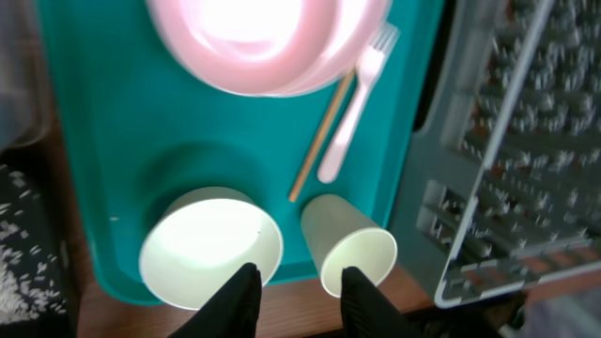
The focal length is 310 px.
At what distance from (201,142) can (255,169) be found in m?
0.056

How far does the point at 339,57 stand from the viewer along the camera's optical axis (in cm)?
25.8

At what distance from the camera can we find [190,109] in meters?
0.250

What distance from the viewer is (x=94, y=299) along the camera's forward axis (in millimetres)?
294

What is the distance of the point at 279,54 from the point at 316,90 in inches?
1.94

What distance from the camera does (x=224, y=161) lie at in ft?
0.912

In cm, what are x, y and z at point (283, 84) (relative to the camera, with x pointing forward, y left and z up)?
(24.4, 1.5, 6.8)

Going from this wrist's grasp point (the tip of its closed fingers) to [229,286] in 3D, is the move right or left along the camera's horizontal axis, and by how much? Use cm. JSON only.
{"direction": "left", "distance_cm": 1.7}

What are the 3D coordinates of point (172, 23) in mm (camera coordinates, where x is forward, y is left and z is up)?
(182, 78, 88)

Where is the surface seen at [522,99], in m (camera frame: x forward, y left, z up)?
(0.345, -0.253, 0.080)

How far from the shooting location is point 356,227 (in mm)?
262

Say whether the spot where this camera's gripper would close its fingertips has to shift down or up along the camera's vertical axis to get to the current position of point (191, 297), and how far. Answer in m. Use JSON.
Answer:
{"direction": "down", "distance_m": 0.084}

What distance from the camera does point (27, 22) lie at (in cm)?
19.3

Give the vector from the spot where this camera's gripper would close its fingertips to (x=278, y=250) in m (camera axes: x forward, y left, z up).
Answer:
(0.191, 0.020, -0.041)

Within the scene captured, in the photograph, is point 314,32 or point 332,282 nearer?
point 314,32

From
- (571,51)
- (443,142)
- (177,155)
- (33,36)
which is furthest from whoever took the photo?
(571,51)

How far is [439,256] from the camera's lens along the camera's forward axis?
29.9 centimetres

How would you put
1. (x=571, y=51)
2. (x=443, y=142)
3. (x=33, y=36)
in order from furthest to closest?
(x=571, y=51) → (x=443, y=142) → (x=33, y=36)

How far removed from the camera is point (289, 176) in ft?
1.005

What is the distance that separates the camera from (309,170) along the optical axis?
1.018ft

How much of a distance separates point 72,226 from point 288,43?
0.239m

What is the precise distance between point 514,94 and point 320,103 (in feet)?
0.503

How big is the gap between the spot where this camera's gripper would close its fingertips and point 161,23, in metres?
0.165

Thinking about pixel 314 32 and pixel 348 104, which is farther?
pixel 348 104

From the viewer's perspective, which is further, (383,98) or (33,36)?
(383,98)

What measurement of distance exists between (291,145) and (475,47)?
177 mm

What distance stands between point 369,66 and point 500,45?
102 mm
